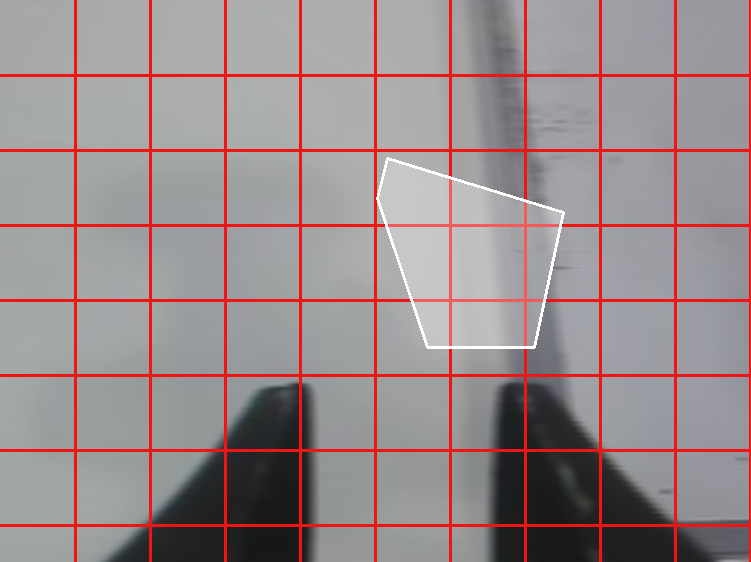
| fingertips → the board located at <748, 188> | 30.2 cm |
